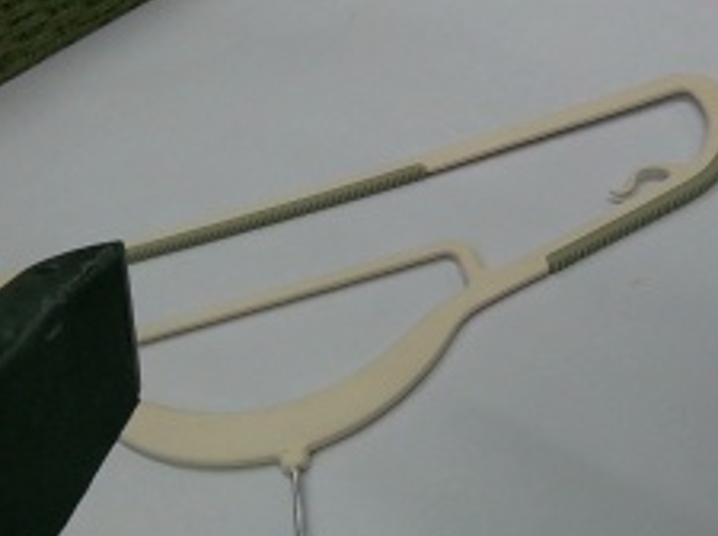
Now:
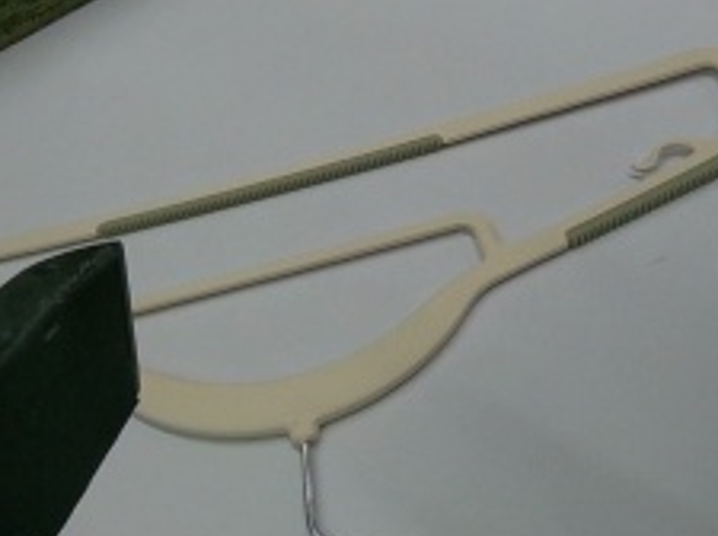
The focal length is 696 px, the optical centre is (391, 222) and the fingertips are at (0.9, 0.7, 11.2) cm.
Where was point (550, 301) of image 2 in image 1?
[533, 324]
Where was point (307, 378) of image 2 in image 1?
[298, 404]
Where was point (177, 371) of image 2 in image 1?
[170, 401]
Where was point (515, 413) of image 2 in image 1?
[502, 433]
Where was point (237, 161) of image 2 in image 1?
[228, 193]
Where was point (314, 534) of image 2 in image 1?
out of view
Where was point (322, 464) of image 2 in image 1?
[313, 490]
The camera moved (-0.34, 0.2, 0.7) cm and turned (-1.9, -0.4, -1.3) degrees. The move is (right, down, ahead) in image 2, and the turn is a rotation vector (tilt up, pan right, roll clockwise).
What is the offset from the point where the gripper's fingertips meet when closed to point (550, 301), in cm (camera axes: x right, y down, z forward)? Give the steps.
In image 1: (533, 324)
Lens distortion: small
Corrected for the turn = (533, 324) rotated by (1.9, 0.4, 1.3) degrees = (535, 304)
Parallax in x = 535 − 550 = -15 px
Pixels from centre = 535 − 391 = 144 px
Depth = (focal length × move right − pixels from centre × move ahead) / parallax = (696 × (-0.34) − 144 × 0.7) / (-15) = (-236.64 − 100.8) / (-15) = -337.44 / (-15) = 22.5 cm
Right of the camera = (x − centre x) × depth / focal length = (550 − 391) × 22.5 / 696 = 5.1 cm
Down from the camera = (y − centre y) × depth / focal length = (301 − 222) × 22.5 / 696 = 2.6 cm
From the fingertips = (right, down, depth) − fingertips = (5.1, 2.6, 22.5) − (0.9, 0.7, 11.2) = (4.2, 1.9, 11.3) cm
If I closed now, would that point be between the fingertips? no
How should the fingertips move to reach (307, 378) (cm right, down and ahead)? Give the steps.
In image 1: (298, 404)
Lens distortion: small
Corrected for the turn = (298, 404) rotated by (1.9, 0.4, 1.3) degrees = (300, 377)
Parallax in x = 300 − 307 = -7 px, too small to triangulate
Depth by eye ≈ 21.7 cm
Right of the camera = (x − centre x) × depth / focal length = (307 − 391) × 21.7 / 696 = -2.6 cm
Down from the camera = (y − centre y) × depth / focal length = (378 − 222) × 21.7 / 696 = 4.9 cm
From the fingertips = (right, down, depth) − fingertips = (-2.6, 4.9, 21.7) − (0.9, 0.7, 11.2) = (-3.5, 4.2, 10.5) cm
If I closed now, would that point be between the fingertips? no
